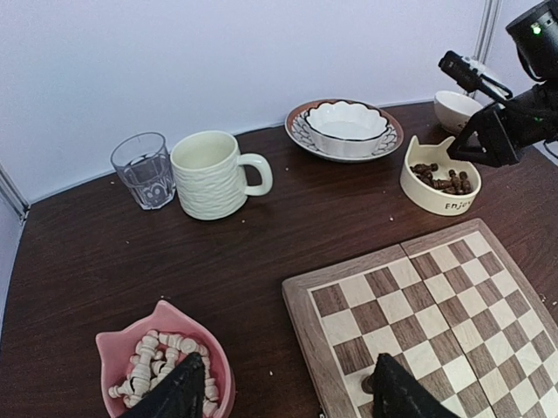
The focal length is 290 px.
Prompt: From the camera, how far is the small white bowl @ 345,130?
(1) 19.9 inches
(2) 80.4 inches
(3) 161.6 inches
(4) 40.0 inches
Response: 1

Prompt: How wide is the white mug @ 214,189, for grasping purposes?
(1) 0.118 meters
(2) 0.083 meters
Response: 1

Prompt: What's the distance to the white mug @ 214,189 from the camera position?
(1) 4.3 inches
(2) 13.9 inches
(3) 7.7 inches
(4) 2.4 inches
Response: 2

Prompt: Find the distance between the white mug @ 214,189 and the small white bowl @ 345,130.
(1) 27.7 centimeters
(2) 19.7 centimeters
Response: 1

